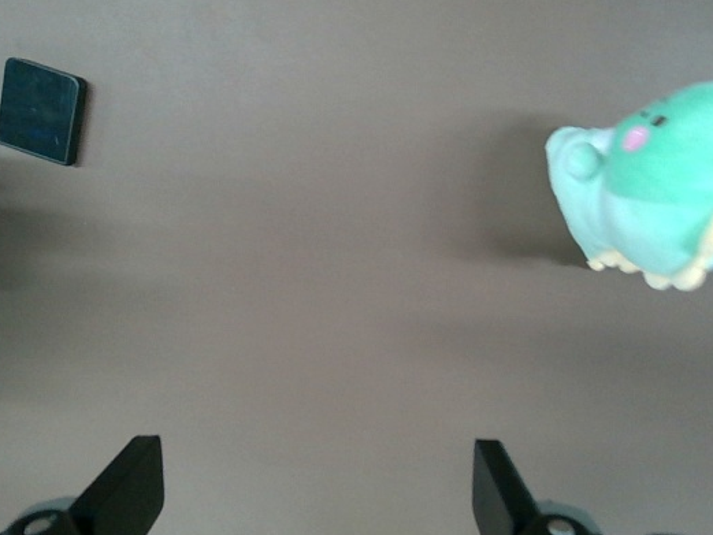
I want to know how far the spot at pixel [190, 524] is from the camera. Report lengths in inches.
25 inches

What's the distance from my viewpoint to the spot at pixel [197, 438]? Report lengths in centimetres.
59 centimetres

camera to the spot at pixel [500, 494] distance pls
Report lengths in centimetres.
12 centimetres

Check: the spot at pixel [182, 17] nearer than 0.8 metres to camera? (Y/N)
Y

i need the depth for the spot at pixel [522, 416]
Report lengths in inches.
22 inches

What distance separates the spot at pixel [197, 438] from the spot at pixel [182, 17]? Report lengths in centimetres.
44 centimetres

